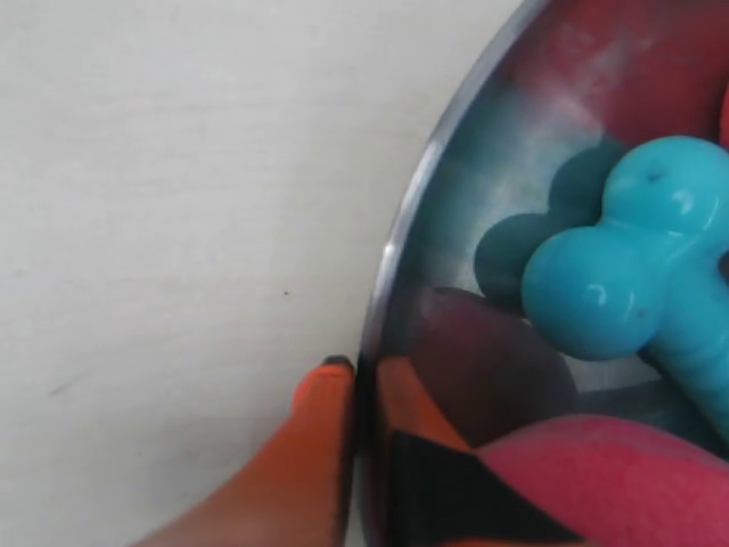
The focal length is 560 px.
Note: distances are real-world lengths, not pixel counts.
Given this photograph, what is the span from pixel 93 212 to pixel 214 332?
0.042 meters

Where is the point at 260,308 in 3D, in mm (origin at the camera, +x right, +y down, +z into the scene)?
(-27, 16, 150)

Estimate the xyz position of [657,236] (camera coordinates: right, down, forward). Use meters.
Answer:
(0.063, -0.003, 0.121)

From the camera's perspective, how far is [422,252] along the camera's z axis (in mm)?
130

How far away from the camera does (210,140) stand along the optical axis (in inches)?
5.88

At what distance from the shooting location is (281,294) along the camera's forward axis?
0.151 metres

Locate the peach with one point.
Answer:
(615,478)

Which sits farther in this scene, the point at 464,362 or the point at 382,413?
the point at 464,362

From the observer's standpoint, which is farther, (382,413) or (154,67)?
(154,67)

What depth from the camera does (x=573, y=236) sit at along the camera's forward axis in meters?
0.123

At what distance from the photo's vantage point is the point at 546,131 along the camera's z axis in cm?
13.6

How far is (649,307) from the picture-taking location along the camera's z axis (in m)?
0.116

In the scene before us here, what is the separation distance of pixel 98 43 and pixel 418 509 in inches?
5.20

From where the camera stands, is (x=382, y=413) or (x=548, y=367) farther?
(x=548, y=367)

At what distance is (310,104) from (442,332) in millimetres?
72

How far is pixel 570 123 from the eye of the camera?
13.7cm

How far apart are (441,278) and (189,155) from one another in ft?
0.240

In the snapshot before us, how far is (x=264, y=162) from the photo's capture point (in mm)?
153
